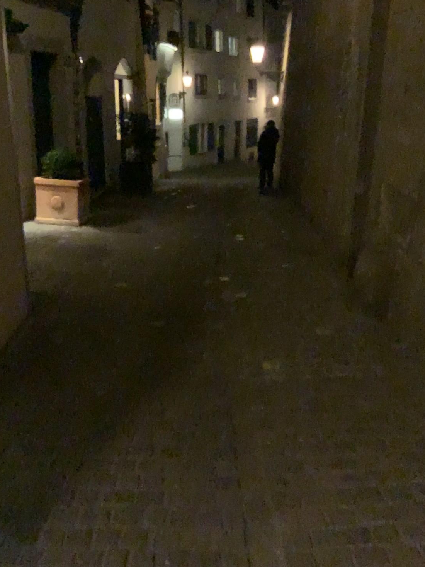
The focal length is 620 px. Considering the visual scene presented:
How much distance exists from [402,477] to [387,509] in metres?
0.23

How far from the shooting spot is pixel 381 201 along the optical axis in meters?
4.33

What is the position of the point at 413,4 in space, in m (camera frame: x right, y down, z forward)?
(1.31, -1.81, 4.00)

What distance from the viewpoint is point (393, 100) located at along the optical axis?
437cm

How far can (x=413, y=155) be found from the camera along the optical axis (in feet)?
12.8

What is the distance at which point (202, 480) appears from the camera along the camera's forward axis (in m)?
2.44

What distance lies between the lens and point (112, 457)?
8.44 ft

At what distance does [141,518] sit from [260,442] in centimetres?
71

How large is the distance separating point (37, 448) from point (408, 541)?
150cm

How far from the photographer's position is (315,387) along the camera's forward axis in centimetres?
327

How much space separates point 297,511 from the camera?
88.5 inches

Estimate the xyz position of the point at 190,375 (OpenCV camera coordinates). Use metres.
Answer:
(-0.12, 0.51, 3.42)

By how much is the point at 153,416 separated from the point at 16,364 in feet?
3.11

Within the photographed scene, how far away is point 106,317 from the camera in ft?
14.1

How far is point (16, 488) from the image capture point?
2.33 metres

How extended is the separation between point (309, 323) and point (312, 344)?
1.26 ft

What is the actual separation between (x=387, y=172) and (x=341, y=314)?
105 centimetres

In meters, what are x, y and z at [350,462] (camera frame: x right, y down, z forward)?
(0.57, 0.74, 2.55)
